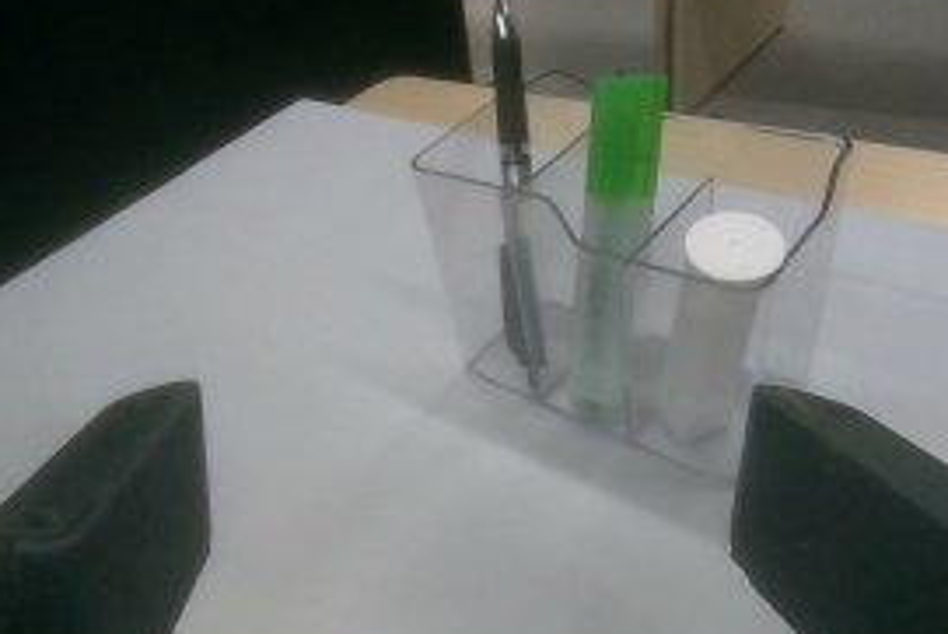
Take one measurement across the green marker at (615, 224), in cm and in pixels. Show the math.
Actual span ≈ 12.1 cm
Edges: (595, 417), (632, 76)
Span in the image = sqrt((632 - 595)^2 + (417 - 76)^2) = 343 px
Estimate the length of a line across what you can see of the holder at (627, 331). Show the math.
Actual span ≈ 13.5 cm
Edges: (431, 227), (820, 316)
Span in the image = sqrt((820 - 431)^2 + (316 - 227)^2) = 399 px
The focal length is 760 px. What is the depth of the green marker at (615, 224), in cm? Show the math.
Distance from the camera = focal length * actual span / span in the image = 760 * 12.1 / 343 = 26.8 cm
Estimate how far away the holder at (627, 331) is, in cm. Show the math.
Distance from the camera = focal length * actual span / span in the image = 760 * 13.5 / 399 = 25.7 cm
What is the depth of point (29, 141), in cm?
97.2
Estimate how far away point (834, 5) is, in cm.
206.6
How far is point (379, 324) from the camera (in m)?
0.38
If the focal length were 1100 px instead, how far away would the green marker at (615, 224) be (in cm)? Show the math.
Distance from the camera = focal length * actual span / span in the image = 1100 * 12.1 / 343 = 38.8 cm
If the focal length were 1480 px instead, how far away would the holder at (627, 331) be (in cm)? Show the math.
Distance from the camera = focal length * actual span / span in the image = 1480 * 13.5 / 399 = 50.1 cm
